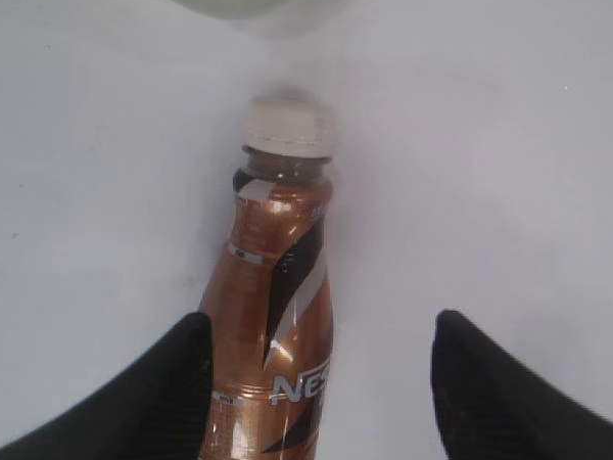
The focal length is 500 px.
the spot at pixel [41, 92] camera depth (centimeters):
20.0
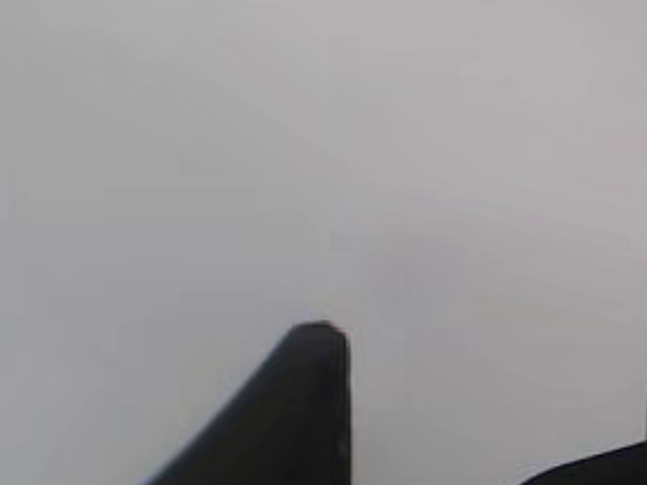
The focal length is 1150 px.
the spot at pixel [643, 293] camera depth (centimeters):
38.2
